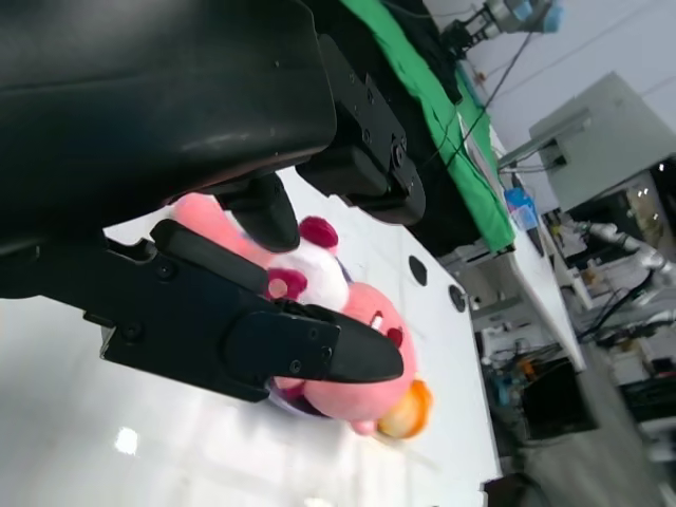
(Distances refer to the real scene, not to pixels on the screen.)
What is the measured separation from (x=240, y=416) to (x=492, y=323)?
48.39 inches

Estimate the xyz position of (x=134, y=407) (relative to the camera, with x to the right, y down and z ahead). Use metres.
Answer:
(-0.134, 0.099, 0.266)

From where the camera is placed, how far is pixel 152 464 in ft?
0.858

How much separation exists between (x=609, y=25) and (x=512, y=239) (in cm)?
135.2

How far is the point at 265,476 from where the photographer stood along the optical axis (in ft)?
1.061

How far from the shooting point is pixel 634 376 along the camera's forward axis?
4.779 metres

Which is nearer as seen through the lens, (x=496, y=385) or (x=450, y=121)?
(x=450, y=121)

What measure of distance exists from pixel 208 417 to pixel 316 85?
0.284 meters

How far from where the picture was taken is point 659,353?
15.286 ft

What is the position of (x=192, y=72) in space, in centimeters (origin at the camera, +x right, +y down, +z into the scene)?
(-2.4, -2.9, 6.6)

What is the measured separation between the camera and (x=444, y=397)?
619mm

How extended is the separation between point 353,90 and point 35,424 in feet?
0.791

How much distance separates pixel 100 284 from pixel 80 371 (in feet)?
0.706

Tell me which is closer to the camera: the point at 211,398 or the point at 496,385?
the point at 211,398

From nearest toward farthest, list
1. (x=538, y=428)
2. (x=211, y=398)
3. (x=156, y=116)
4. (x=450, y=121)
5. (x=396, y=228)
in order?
(x=156, y=116) → (x=211, y=398) → (x=396, y=228) → (x=450, y=121) → (x=538, y=428)

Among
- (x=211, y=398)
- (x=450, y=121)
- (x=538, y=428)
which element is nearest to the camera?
(x=211, y=398)

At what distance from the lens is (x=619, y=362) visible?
4.896 metres

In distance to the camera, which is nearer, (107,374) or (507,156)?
(107,374)

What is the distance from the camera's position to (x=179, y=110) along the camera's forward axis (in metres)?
0.065

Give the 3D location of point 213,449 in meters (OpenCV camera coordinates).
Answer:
(-0.093, 0.141, 0.298)

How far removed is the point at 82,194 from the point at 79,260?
0.021 metres

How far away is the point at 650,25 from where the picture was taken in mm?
1719

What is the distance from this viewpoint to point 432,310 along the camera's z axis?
716 millimetres
